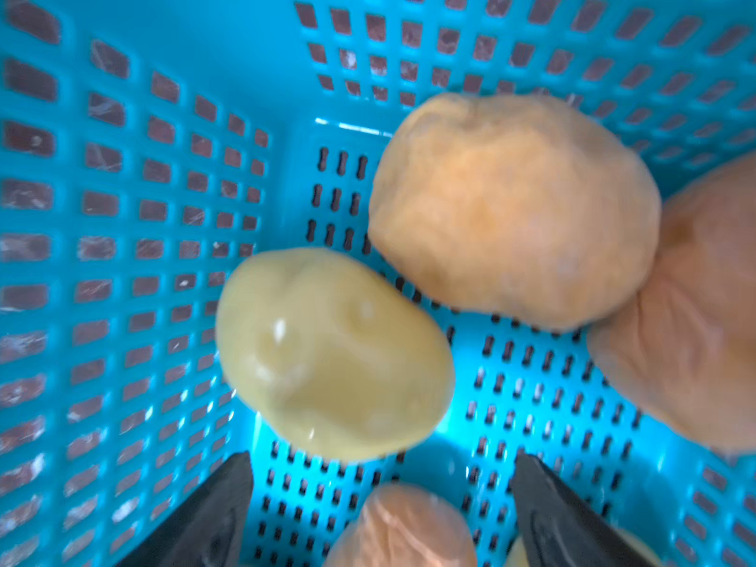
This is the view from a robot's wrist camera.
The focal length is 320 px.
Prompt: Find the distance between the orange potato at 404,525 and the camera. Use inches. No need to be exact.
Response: 5in.

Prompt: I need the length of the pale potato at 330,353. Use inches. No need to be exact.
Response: 4in.

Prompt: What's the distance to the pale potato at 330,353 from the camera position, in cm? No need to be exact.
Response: 10cm.

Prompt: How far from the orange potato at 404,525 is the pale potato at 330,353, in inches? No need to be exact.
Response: 3in.

